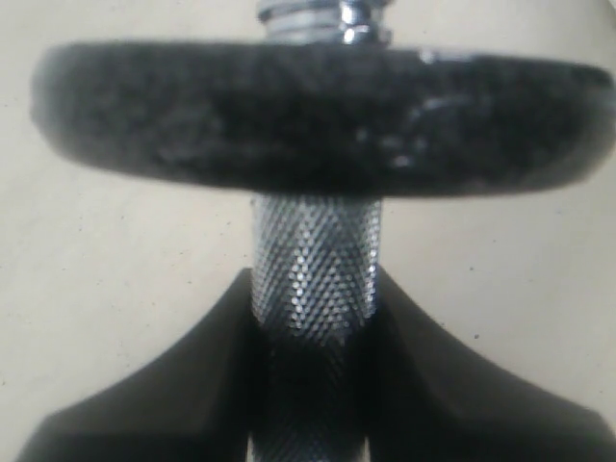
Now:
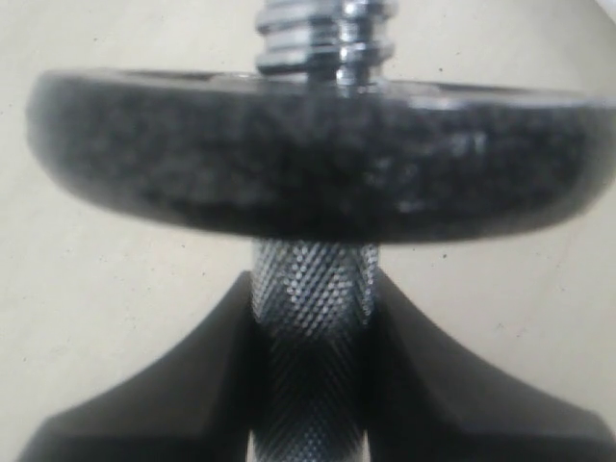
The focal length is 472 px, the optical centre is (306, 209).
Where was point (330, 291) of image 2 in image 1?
moved
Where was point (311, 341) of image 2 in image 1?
moved
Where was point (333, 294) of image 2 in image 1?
moved
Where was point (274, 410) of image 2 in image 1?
moved
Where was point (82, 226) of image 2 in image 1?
[80, 243]
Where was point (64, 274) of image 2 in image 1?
[55, 294]
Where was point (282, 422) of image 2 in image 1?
moved
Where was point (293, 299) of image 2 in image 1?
moved
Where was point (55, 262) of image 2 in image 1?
[46, 279]
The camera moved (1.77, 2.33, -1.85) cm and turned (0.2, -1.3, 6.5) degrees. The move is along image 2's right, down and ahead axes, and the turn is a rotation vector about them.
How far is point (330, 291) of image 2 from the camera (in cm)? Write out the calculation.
In image 1: it moved, so can't triangulate
Estimated depth ≈ 9.1 cm
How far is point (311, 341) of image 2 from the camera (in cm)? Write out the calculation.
In image 1: it moved, so can't triangulate
Estimated depth ≈ 9.2 cm
